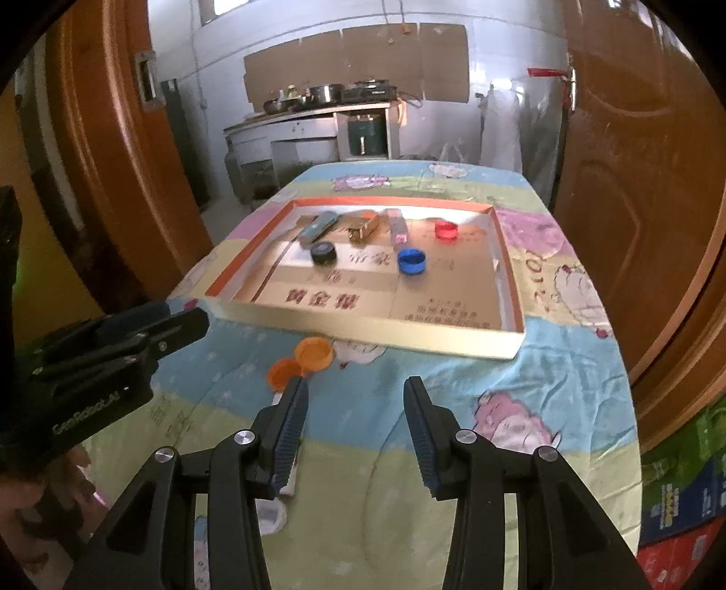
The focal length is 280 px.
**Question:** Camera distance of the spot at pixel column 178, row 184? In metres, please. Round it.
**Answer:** approx. 0.31 m

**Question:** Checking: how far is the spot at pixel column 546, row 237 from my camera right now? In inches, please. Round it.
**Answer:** approx. 13 in

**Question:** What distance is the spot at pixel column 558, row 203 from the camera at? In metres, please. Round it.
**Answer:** approx. 0.88 m

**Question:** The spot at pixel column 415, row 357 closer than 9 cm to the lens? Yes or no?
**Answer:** no

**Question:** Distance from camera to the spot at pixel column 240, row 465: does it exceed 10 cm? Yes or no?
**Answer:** no

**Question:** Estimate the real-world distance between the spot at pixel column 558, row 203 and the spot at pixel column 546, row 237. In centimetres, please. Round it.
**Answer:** approx. 85 cm

